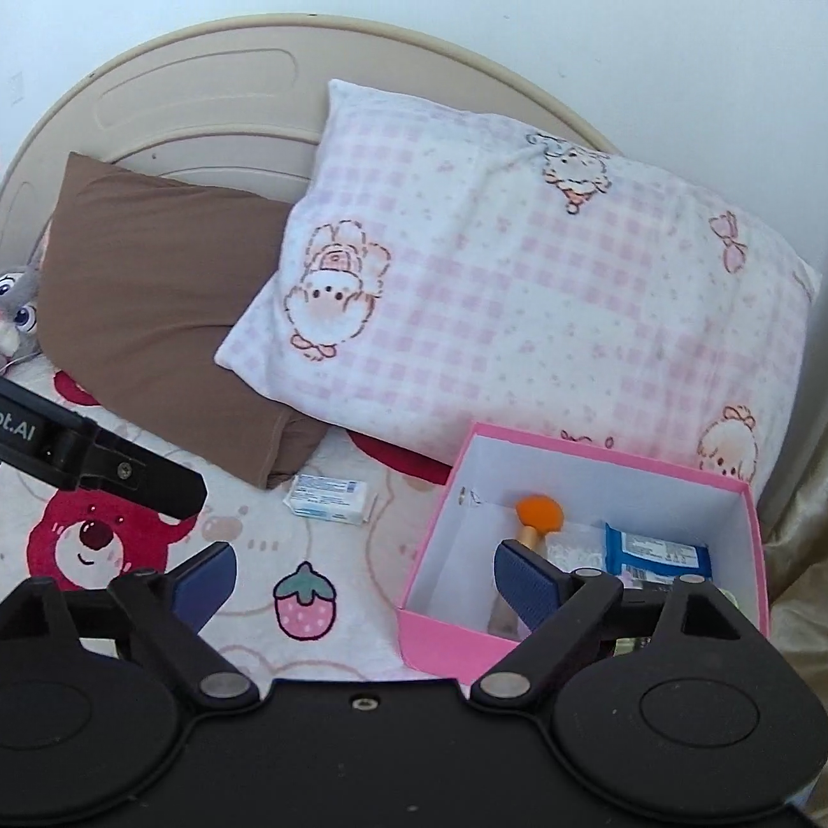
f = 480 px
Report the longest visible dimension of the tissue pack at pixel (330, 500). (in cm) 8.6 centimeters
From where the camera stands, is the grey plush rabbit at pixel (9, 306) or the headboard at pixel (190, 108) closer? The headboard
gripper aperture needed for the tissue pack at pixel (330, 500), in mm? 47 millimeters
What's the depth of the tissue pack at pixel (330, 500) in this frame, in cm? 48.8 centimeters
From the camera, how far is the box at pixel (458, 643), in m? 0.303 meters
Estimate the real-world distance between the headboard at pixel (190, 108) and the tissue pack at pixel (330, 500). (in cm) 61.6 centimeters
